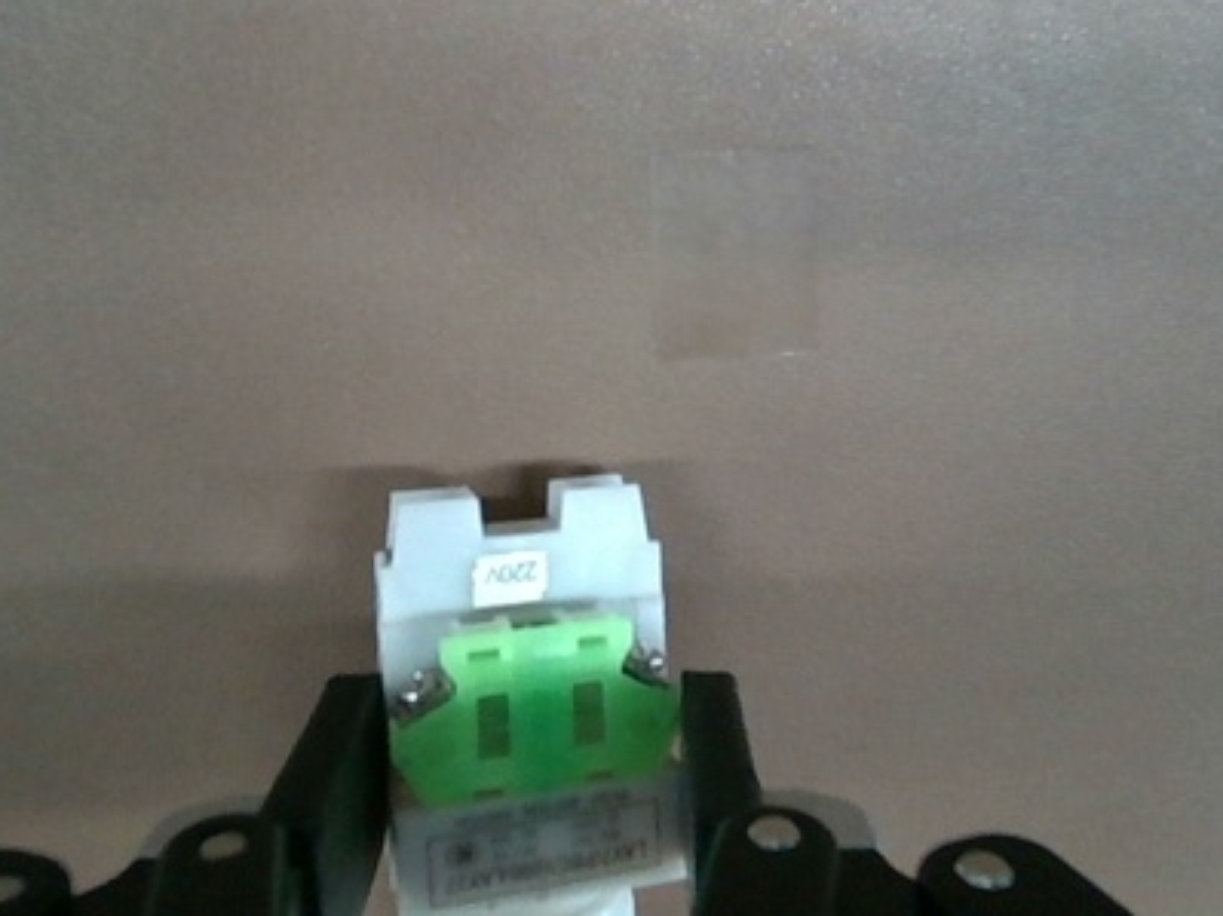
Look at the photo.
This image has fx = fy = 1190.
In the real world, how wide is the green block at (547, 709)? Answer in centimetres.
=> Just about 2.2 centimetres.
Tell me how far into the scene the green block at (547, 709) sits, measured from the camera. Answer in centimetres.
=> I'd estimate 15.6 centimetres.
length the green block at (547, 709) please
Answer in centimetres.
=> Maybe 3.5 centimetres.
